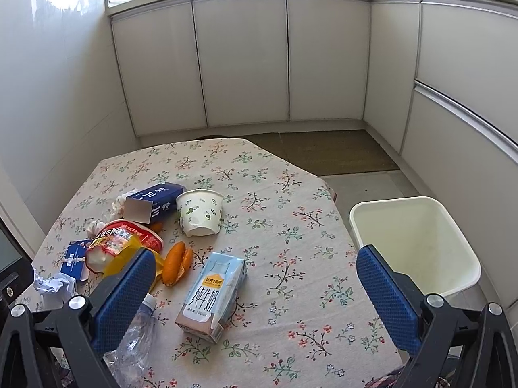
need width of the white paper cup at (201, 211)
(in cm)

I'd put it at 7.3 cm.

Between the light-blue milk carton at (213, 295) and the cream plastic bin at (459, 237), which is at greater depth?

I think the cream plastic bin.

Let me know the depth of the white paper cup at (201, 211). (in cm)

It's about 39.9 cm away.

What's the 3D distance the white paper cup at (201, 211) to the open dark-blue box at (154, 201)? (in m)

That's roughly 0.078 m.

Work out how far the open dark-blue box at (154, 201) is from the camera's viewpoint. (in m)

Its depth is about 0.372 m.

